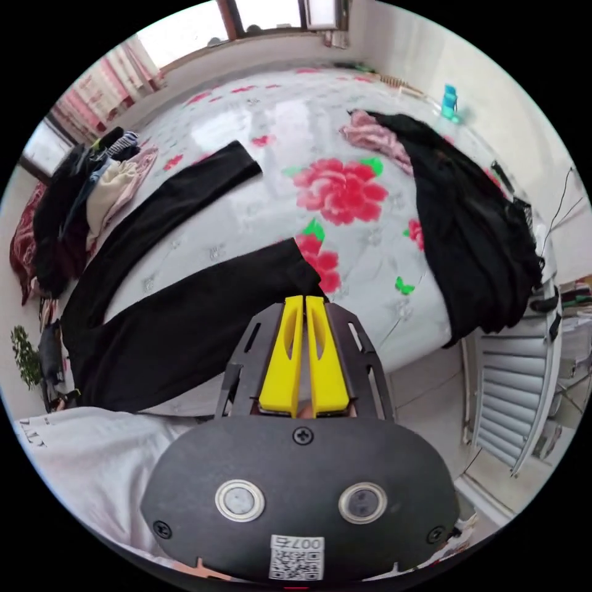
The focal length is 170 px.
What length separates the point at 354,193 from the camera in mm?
346

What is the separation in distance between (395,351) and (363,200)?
335mm

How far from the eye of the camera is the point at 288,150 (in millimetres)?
384

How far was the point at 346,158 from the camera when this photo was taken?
365 mm

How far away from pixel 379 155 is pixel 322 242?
1.170 ft

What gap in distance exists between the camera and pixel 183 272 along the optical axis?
347 millimetres

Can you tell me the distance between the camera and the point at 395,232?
1.070 feet

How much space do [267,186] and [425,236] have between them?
1.293 ft

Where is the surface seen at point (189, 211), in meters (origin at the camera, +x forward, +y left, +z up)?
(0.371, 0.288, 0.240)

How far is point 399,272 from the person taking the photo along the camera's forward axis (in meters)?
0.31

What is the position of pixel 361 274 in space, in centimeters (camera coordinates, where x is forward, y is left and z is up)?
(32.0, -12.3, 5.2)

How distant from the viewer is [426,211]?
31.4 centimetres

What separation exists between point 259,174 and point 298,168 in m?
0.10

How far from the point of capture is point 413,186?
336mm

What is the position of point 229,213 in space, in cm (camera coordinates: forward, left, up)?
(36.1, 16.3, 20.9)

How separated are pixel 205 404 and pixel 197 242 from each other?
14.19 inches

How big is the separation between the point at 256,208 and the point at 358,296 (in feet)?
0.97

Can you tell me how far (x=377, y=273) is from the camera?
0.32 m
